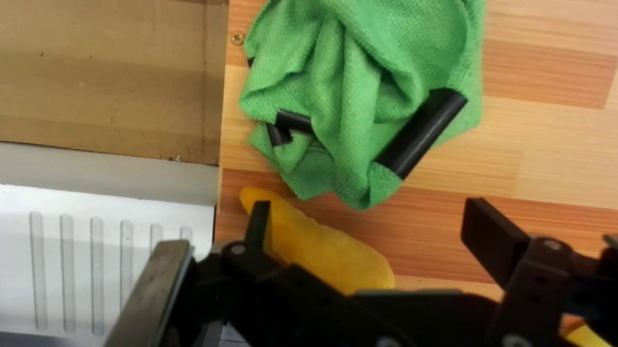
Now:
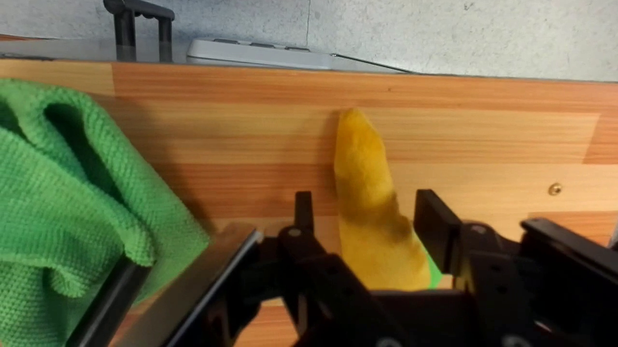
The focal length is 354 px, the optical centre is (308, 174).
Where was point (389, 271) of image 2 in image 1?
out of view
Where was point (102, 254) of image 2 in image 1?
[433, 90]
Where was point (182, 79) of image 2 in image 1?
out of view
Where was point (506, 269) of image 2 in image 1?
on the gripper
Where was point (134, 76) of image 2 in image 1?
out of view
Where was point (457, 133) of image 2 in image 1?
out of view
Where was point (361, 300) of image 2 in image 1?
on the gripper
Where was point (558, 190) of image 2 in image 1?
out of view
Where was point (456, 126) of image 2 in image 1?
out of view
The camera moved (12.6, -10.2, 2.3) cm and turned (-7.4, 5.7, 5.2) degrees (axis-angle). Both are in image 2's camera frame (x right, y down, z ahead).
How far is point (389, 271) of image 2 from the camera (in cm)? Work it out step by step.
Same point in image 1: out of view, so can't triangulate
Estimated depth: about 15.3 cm
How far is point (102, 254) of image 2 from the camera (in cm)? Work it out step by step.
Same point in image 1: (433, 90)
Lens distortion: small
With the camera's turn undone = (433, 90) rotated by (7.4, -5.7, -5.2) degrees = (389, 33)
Shift in x = 389 - 102 = 287 px
Pixels from centre = 389 - 308 = 81 px
Depth = (focal length * move right - pixels from centre * move ahead) / shift = (354 * 12.6 - 81 * 2.3) / 287 = (4460.4 - 186.3) / 287 = 4274.1 / 287 = 14.9 cm
